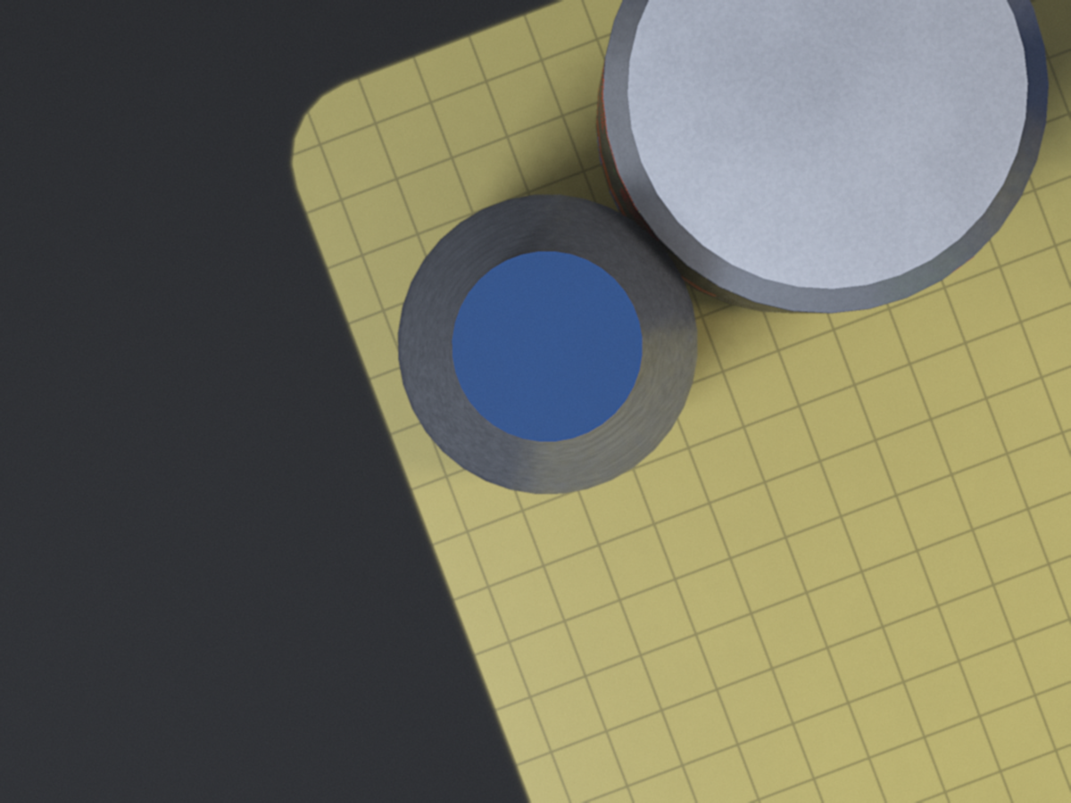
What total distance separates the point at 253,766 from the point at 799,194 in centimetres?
96.6

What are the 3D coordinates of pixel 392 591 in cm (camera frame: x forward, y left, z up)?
(157.6, 5.8, -7.7)

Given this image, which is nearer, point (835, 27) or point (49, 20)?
point (835, 27)

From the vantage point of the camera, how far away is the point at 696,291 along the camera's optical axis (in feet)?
2.47

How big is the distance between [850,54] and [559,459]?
0.270 ft

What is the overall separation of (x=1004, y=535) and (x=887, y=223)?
128 mm

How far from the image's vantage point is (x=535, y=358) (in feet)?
2.01

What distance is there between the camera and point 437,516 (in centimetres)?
75.3

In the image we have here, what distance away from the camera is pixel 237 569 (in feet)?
5.17

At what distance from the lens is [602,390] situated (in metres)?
0.61

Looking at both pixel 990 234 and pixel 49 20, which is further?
pixel 49 20

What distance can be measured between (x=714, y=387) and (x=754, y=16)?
127 millimetres

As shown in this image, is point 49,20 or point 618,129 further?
point 49,20

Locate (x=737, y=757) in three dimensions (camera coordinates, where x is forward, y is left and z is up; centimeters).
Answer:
(75.4, -3.9, -6.9)

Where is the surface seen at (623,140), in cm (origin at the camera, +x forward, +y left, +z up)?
(64.3, -1.5, 4.3)

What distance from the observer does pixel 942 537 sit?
75.3 centimetres

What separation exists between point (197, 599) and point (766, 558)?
2.770ft

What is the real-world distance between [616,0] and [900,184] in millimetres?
125

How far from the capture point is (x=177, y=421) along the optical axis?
157.5 cm

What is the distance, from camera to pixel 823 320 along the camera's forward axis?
75.2 cm

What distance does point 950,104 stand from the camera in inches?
25.25
